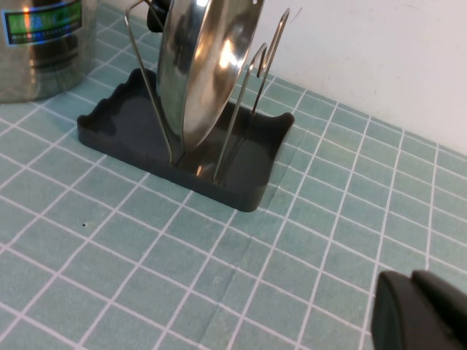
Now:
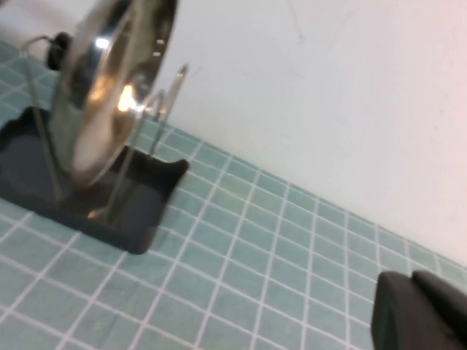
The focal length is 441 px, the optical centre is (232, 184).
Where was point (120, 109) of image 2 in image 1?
[221, 65]
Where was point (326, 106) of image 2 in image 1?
[449, 42]
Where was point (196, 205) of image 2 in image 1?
[303, 160]
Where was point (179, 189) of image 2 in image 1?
[285, 144]
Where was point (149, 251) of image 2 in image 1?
[259, 209]
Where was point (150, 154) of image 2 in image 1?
[254, 108]
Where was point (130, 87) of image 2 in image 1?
[229, 41]
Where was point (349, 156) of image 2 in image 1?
out of view
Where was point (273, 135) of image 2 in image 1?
[385, 79]
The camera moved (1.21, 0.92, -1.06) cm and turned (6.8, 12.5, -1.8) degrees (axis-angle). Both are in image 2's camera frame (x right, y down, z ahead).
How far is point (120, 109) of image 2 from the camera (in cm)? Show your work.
Match in image 1: (221, 65)
Lens distortion: small
Without the rotation = (221, 65) rotated by (-6.8, -12.5, 1.8) degrees = (127, 115)
Disparity in x = 127 − 120 = 7 px, too small to triangulate
Depth ≈ 49.8 cm
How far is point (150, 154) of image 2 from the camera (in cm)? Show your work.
Match in image 1: (254, 108)
Lens distortion: small
Without the rotation = (254, 108) rotated by (-6.8, -12.5, 1.8) degrees = (159, 160)
Disparity in x = 159 − 150 = 9 px, too small to triangulate
Depth ≈ 55.5 cm
